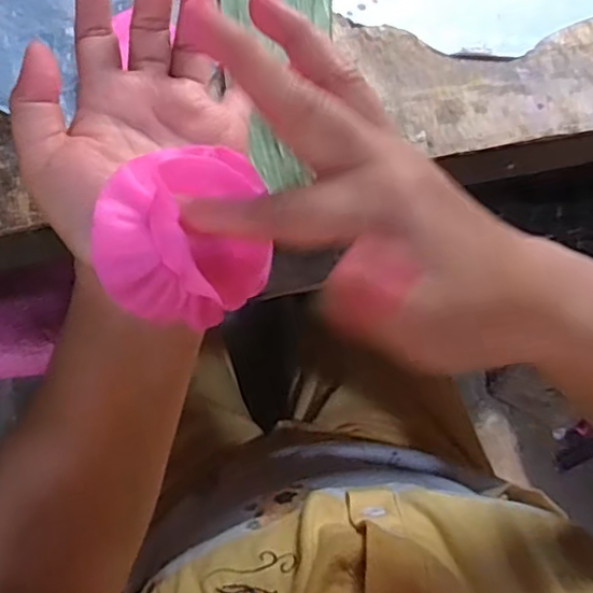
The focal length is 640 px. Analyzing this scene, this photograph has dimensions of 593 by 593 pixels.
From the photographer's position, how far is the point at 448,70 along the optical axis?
1.224 feet

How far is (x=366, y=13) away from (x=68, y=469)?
299 millimetres

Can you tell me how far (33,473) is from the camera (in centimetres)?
27.1

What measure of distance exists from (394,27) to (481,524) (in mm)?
269

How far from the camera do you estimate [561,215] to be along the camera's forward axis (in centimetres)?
65.0

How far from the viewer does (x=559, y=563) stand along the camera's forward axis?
12.28 inches

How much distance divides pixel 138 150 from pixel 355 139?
8.6 centimetres

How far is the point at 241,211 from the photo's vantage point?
0.712ft

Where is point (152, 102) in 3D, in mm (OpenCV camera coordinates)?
(-59, -79, 248)

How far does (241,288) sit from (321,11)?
0.209 metres

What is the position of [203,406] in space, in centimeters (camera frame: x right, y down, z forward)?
(-8.5, 9.2, 56.5)

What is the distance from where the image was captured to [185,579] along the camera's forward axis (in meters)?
0.332

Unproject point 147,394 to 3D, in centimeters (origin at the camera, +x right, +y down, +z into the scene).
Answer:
(-6.2, 3.9, 25.9)

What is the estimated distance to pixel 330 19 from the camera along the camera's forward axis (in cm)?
36.4

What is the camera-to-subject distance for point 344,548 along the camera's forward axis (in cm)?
30.5

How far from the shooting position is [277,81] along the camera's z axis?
0.206 meters
